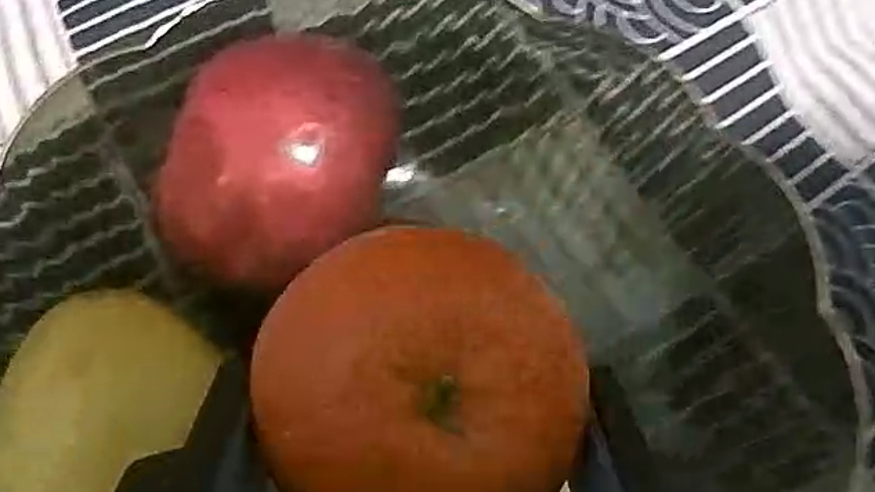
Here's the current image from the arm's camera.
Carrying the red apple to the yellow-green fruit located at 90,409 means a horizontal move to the left in the frame.
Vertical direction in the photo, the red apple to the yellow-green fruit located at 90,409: down.
